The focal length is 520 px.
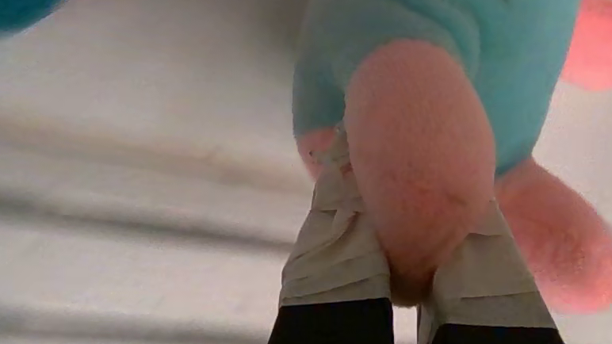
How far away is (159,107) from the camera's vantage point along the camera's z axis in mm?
208

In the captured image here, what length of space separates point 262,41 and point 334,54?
7.0cm

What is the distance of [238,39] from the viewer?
206 mm

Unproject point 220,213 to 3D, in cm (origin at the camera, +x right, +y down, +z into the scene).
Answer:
(-3.6, 1.7, 22.5)

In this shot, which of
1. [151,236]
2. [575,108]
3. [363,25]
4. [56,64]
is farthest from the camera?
[575,108]

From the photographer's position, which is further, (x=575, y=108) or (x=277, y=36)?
(x=575, y=108)

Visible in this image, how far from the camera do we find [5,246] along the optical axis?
0.677 feet

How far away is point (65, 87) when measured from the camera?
198 millimetres

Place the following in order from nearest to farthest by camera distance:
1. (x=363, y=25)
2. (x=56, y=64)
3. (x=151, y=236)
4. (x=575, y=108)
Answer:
(x=363, y=25) → (x=56, y=64) → (x=151, y=236) → (x=575, y=108)

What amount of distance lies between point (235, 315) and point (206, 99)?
96 mm

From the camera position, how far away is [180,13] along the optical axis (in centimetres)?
19.8

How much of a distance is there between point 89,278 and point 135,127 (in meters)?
0.065

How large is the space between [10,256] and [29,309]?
23 millimetres

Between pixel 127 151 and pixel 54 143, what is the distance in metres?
0.026

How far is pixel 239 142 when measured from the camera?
0.220m

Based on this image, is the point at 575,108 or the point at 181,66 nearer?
the point at 181,66

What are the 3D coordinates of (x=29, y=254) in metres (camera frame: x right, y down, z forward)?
(-0.107, 0.032, 0.209)

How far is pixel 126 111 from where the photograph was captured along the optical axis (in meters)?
0.206

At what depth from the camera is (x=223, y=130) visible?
217 millimetres

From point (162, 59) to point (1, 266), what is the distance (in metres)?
0.101

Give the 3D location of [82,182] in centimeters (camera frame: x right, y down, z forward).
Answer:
(-8.8, 0.4, 20.9)

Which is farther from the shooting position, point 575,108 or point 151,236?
point 575,108

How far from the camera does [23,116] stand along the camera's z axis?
19.9 centimetres
